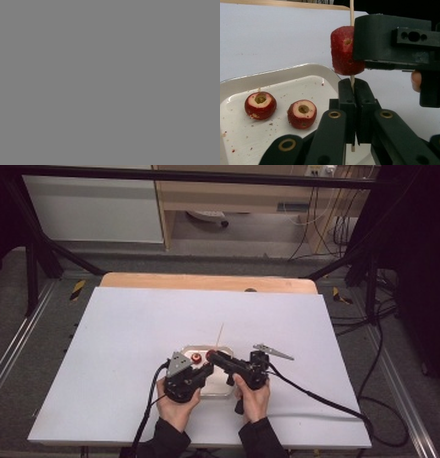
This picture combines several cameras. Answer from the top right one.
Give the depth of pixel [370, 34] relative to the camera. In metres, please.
Roughly 0.071 metres.
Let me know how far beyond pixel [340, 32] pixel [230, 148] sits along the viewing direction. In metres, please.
Roughly 0.057 metres.
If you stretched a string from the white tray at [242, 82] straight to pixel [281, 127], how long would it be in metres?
Roughly 0.068 metres.
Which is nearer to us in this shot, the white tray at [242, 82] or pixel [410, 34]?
Pixel [410, 34].
